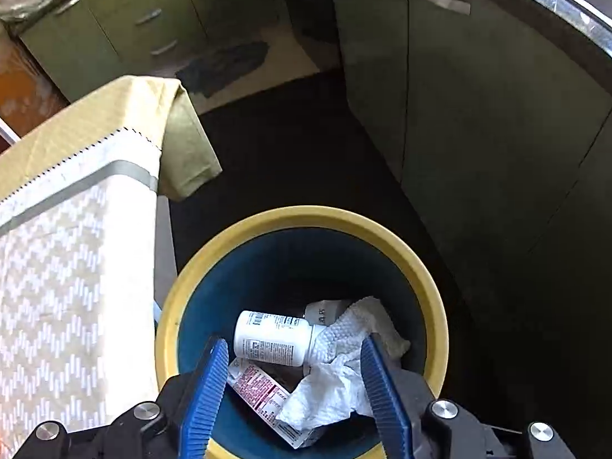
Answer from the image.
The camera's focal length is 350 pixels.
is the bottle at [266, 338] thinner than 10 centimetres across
yes
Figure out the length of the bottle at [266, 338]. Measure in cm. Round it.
7 centimetres
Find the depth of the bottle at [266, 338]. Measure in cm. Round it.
30 centimetres
